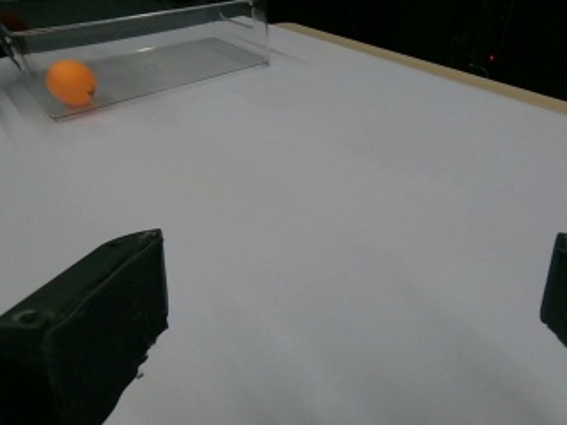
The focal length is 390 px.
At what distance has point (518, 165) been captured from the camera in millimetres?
291

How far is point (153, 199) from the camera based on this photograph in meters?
0.28

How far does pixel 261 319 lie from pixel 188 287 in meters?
0.05

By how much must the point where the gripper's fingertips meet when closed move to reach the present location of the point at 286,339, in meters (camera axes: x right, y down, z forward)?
(-0.017, 0.054, 0.073)

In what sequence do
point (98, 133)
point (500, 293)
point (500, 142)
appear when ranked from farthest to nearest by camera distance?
point (98, 133) > point (500, 142) > point (500, 293)

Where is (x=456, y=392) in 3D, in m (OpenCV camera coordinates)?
(0.074, 0.077, 0.158)

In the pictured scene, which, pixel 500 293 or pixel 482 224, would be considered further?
pixel 482 224

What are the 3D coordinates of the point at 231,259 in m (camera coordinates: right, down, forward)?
(-0.030, 0.027, 0.228)

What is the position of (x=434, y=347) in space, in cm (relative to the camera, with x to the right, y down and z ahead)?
(7.1, 6.4, 17.5)

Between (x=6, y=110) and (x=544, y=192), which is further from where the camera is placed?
(x=6, y=110)

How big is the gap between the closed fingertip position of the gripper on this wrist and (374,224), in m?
0.14

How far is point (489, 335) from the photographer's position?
7.01 inches

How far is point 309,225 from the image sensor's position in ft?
0.81

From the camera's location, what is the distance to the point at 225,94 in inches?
16.53

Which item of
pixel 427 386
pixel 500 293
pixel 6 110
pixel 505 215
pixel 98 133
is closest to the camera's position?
pixel 427 386

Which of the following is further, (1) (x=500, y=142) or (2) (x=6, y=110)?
(2) (x=6, y=110)

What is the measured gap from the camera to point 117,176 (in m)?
0.30

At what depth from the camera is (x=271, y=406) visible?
16.0 cm

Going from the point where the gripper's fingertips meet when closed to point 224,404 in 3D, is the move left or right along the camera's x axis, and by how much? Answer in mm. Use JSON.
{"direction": "left", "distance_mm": 42}

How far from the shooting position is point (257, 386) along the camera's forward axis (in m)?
0.17

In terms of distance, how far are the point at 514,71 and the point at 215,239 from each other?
1.59m

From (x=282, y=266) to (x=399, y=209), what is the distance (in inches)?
3.62

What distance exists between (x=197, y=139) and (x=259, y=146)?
5.7cm

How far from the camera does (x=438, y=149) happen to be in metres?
0.32

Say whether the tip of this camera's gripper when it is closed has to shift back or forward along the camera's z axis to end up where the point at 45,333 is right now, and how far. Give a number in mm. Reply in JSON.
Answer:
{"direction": "back", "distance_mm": 54}

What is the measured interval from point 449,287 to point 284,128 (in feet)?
0.70

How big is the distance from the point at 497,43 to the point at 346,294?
1.68 m
